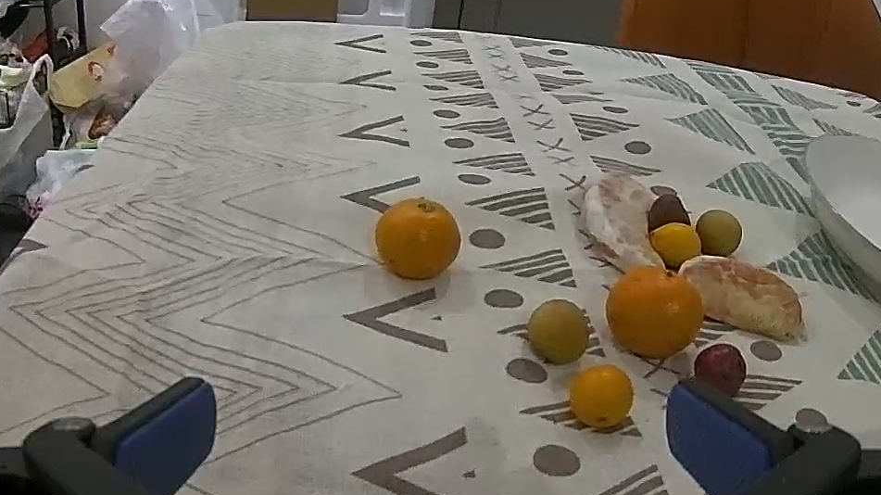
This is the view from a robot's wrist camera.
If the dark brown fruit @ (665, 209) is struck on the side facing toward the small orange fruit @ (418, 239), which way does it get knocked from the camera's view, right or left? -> Right
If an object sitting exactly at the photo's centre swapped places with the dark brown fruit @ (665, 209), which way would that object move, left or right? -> Right
